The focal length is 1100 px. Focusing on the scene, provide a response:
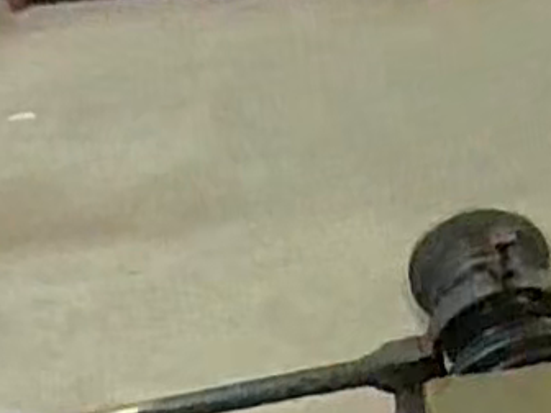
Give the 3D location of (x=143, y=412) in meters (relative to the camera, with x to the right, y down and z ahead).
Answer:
(-0.090, 0.142, 0.763)

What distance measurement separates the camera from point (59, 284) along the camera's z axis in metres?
2.79

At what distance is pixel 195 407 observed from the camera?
755 mm

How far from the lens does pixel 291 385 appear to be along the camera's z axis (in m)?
0.75

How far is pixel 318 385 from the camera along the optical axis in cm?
74.1

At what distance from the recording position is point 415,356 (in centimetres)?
73.7

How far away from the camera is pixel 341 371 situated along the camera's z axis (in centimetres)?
75.3

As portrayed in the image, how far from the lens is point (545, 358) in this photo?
60.8 cm

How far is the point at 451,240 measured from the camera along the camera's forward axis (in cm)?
82.2

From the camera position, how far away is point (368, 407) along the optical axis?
1.99 m

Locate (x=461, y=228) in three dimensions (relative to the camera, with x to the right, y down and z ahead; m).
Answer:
(0.141, 0.017, 0.825)
